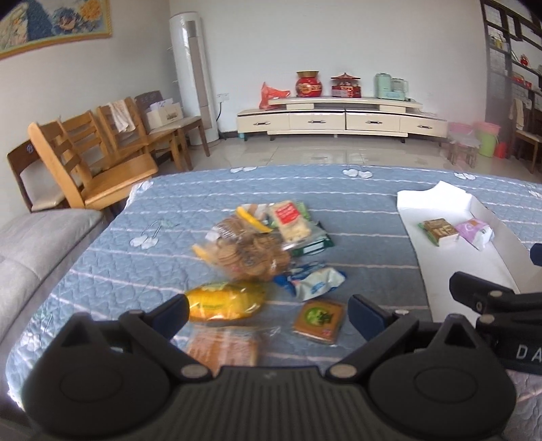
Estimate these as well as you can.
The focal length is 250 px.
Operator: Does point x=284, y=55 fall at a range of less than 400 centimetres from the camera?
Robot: Yes
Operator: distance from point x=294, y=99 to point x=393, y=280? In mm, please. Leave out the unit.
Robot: 2548
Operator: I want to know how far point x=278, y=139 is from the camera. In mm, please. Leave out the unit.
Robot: 2661
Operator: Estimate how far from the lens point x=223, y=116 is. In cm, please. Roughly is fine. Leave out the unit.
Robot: 282
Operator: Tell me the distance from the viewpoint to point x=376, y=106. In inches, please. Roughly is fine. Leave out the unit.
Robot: 87
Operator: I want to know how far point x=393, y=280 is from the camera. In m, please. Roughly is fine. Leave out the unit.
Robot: 0.29
